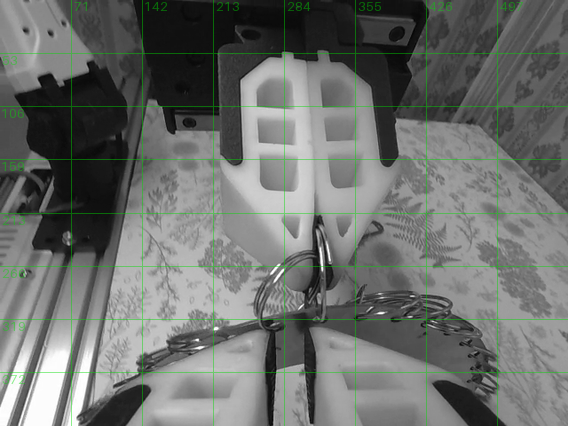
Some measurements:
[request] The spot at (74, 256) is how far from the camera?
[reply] Close to 36.2 cm.
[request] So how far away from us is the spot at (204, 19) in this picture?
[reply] The depth is 11.0 cm.
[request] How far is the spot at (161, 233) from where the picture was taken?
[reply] The spot at (161, 233) sits about 40.3 cm away.
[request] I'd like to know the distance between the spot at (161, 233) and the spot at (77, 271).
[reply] Straight line: 9.2 cm.
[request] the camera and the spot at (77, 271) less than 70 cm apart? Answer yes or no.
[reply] yes
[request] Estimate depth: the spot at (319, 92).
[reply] Roughly 9.9 cm from the viewpoint.
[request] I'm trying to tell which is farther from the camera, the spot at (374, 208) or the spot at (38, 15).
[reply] The spot at (38, 15).
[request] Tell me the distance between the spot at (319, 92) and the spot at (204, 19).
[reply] About 4.6 cm, straight-line.
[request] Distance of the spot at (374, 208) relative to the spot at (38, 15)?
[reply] Roughly 35.2 cm.
